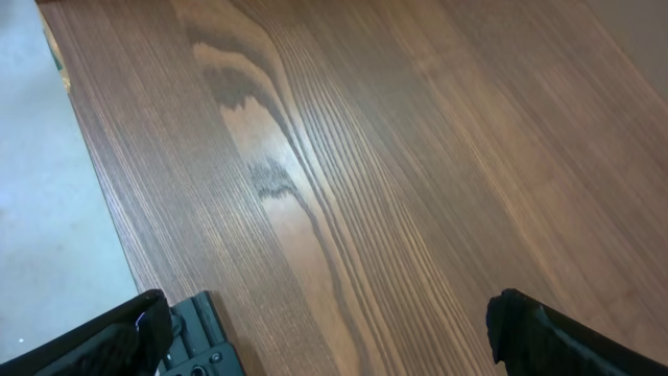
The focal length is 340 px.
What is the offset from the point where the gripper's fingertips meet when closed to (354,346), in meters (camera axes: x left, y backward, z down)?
(-0.020, -0.251, 0.128)

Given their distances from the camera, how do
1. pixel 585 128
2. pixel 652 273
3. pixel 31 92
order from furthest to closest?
pixel 585 128 → pixel 652 273 → pixel 31 92

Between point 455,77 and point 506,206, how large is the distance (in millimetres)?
196

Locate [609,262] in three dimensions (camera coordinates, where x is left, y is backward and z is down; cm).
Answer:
(-35.2, -43.2, 9.5)

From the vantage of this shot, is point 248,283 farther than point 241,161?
No

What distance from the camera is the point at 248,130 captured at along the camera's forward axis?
1.328 feet

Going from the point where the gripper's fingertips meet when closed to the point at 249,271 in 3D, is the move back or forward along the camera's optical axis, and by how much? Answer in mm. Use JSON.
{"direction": "forward", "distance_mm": 258}

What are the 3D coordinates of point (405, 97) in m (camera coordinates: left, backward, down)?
(-0.095, -0.460, -0.124)

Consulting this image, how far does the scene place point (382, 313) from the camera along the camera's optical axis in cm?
36.2

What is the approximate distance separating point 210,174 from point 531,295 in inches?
15.72

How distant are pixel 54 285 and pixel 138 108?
0.20m

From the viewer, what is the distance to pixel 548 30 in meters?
0.56

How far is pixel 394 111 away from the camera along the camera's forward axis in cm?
45.0

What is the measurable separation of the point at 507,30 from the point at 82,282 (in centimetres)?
66.1

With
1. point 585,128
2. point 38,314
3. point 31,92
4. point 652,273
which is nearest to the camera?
point 38,314

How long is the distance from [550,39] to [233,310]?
24.55 inches

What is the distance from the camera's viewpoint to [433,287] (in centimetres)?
38.1

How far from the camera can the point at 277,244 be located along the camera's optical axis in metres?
0.37

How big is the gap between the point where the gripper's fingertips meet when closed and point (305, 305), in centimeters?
27.2

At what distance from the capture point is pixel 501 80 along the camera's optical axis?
0.50m

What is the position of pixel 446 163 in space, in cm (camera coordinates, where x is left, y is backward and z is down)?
(-14.2, -43.6, -3.3)

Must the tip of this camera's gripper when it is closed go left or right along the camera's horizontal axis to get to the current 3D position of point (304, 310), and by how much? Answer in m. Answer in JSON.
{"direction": "left", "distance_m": 0.031}

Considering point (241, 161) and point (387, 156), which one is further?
point (387, 156)

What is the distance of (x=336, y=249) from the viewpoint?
376mm

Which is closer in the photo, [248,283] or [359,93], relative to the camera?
[248,283]

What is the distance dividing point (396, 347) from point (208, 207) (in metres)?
0.25

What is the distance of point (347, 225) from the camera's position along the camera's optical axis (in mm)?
387
